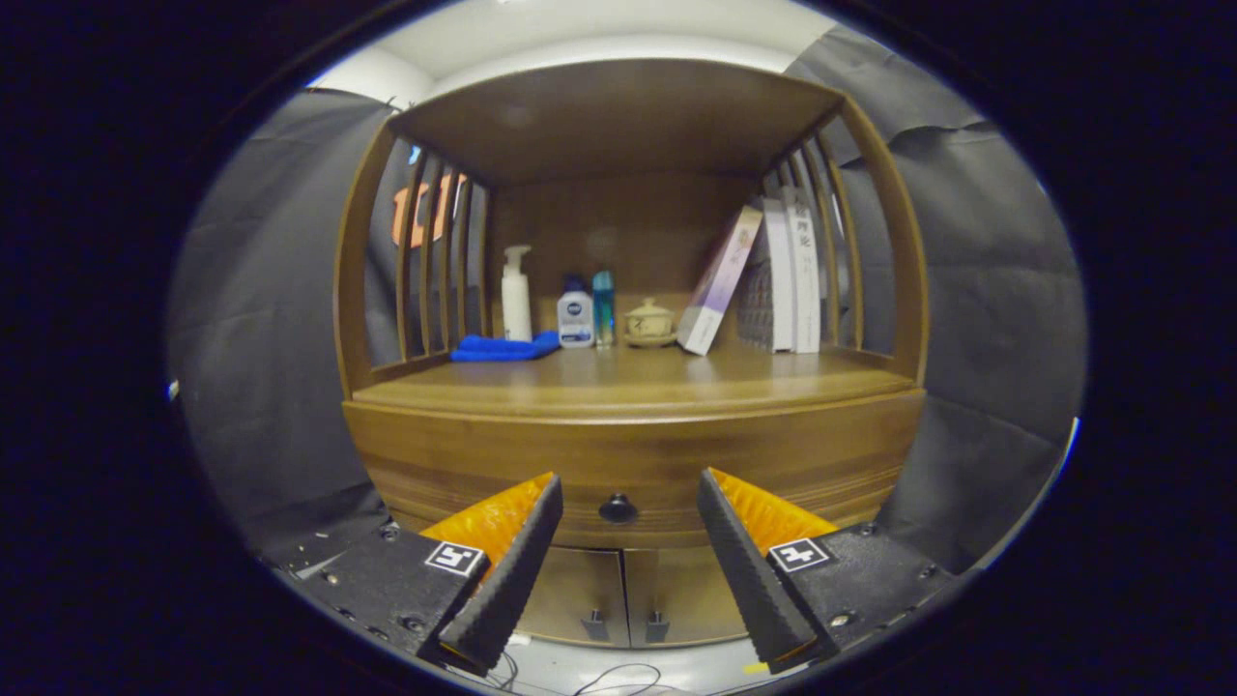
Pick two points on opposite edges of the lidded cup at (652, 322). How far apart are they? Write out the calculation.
Actual span ≈ 7.5 cm
Edges: (624, 322), (673, 322)
Span in pixels = 673 - 624 = 49 px
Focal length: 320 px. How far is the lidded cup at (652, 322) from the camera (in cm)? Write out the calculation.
Distance = focal length · actual span / span in pixels = 320 · 7.5 / 49 = 49.0 cm
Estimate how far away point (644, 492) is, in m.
0.210
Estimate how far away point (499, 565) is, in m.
0.069
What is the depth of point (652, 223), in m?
0.526
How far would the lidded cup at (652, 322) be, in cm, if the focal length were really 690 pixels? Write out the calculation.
Distance = focal length · actual span / span in pixels = 690 · 7.5 / 49 = 105.6 cm
